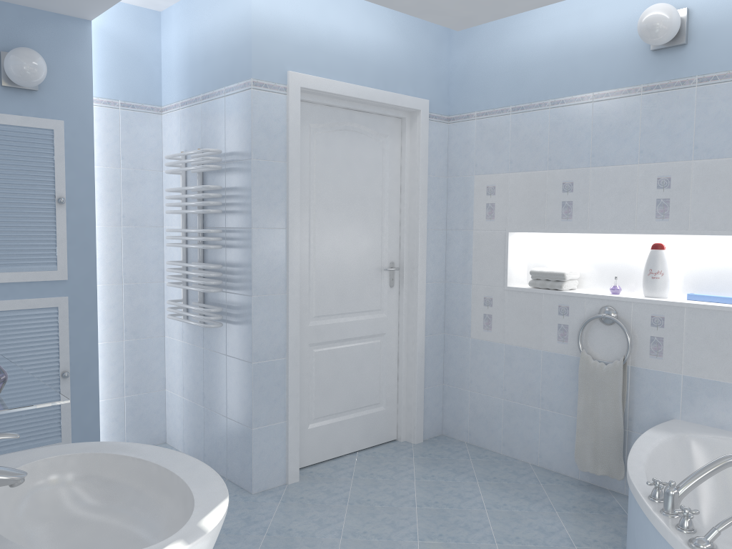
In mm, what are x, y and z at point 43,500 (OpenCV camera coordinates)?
(-682, 479, 1342)

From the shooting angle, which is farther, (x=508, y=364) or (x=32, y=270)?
(x=508, y=364)

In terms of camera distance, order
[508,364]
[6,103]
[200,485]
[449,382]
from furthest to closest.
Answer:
[449,382] > [508,364] > [6,103] > [200,485]

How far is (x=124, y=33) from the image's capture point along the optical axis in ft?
11.8

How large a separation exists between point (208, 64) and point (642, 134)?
2.23 metres

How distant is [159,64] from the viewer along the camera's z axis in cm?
375

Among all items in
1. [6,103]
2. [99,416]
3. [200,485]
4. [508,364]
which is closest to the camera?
[200,485]

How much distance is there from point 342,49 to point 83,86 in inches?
53.6

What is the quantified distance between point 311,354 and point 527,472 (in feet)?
4.48

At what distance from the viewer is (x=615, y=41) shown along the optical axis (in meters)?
3.17

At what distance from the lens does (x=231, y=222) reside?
10.6ft

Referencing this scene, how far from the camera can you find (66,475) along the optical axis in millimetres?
1391

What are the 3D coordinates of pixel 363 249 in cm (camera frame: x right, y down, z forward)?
(-1, -15, 373)

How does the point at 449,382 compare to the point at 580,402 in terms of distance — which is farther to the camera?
the point at 449,382

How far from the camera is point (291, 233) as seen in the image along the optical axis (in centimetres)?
322

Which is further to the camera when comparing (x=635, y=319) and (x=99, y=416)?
(x=99, y=416)

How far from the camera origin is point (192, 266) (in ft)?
10.7

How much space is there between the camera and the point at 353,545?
2.68m

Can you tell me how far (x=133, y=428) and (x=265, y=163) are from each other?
184 centimetres

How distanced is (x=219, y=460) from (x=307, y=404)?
554mm

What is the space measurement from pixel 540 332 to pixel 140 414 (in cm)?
240

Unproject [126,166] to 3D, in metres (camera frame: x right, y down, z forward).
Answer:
(-1.38, -0.62, 3.66)

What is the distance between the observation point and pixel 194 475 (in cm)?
127
